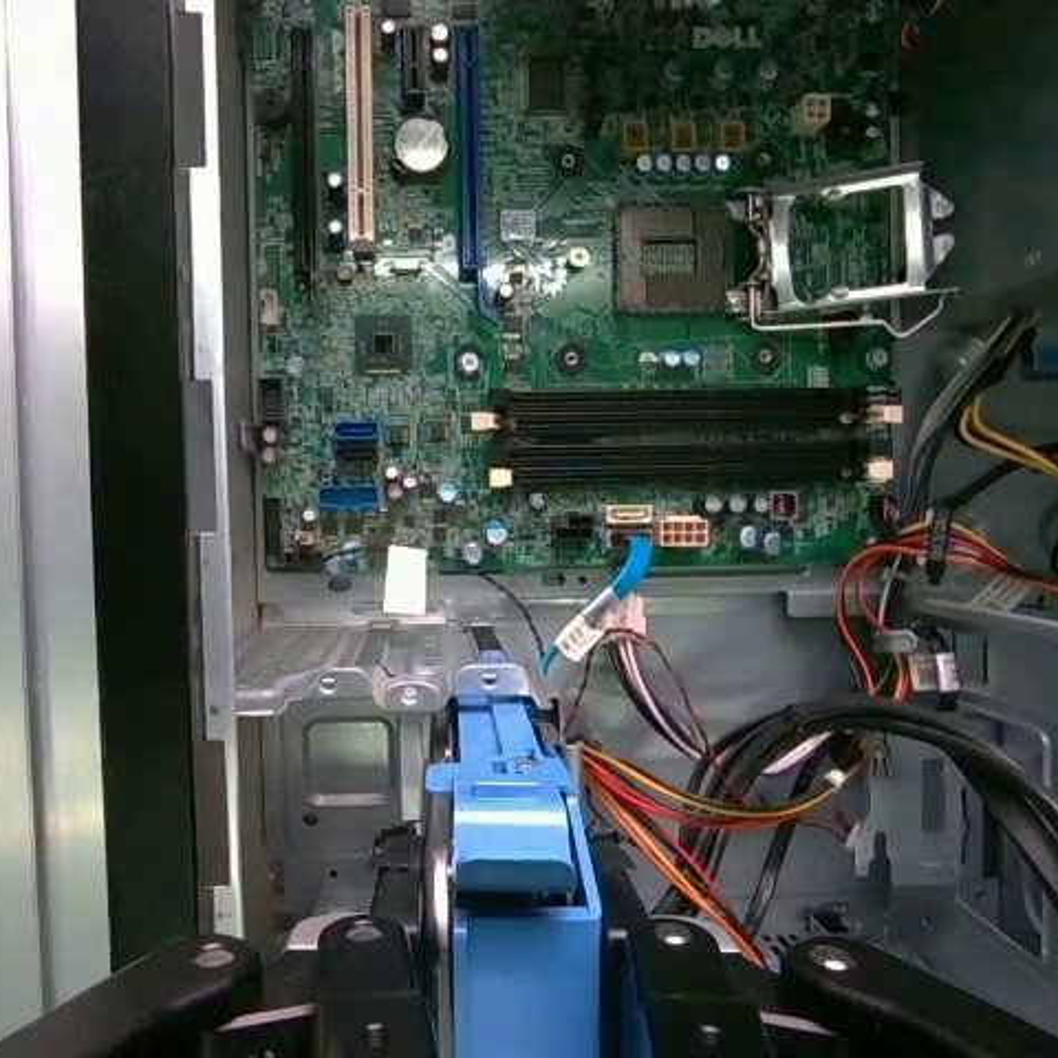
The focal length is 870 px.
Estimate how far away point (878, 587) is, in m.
0.33
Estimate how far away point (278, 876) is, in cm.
35.1
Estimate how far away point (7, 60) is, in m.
0.34
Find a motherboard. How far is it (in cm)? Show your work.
Position in the image: (558, 325)
Edge pixels: (258, 285), (895, 285)
Span in the image = 895 - 258 = 637 px
Actual span ≈ 23.5 cm
Depth = focal length · actual span / span in the image = 870 · 23.5 / 637 = 32.1 cm
